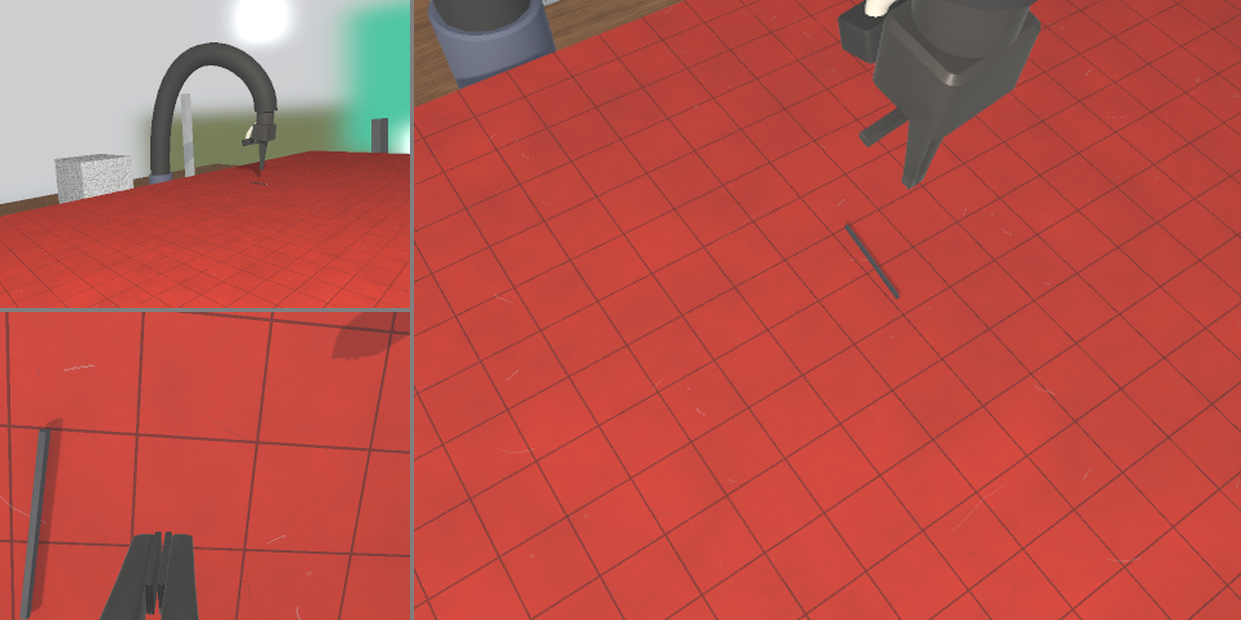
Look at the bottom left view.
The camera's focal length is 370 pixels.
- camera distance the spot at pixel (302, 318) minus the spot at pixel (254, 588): -3cm
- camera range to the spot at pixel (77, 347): 11cm
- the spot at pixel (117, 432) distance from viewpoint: 12cm
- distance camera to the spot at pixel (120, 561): 14cm
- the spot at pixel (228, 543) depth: 14cm
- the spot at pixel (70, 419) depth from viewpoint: 12cm
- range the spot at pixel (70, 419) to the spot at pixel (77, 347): 2cm
